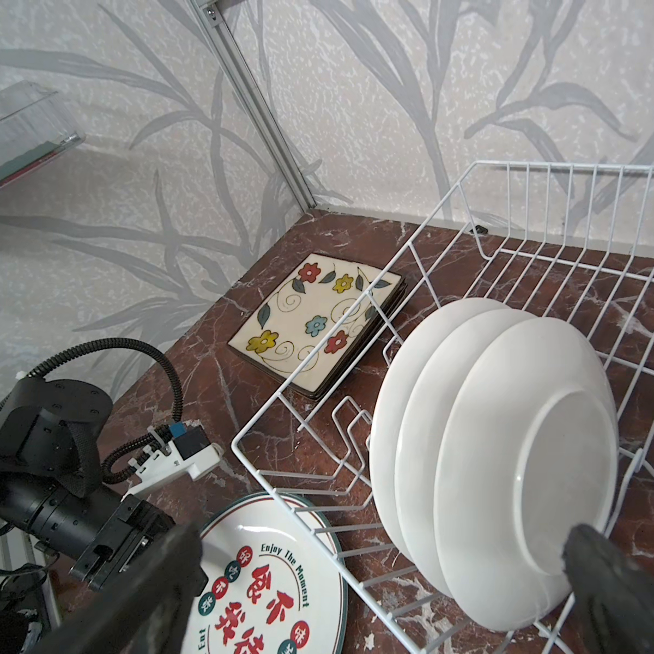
Q1. Straight-line from the fingertips, is the printed plate at <263, 594> further than 20 centimetres away?
A1. Yes

Q2. which way from the white plates at <518, 452> is the gripper in the image, left or right?
A2. left

Q3. What depth direction, closer to the camera or farther from it, takes the white plates at <518, 452> to the printed plate at <263, 594>?
A3. farther

Q4. The printed plate at <263, 594> is the goal: which vertical direction on screen gets the white plates at <518, 452> there?
A4. down

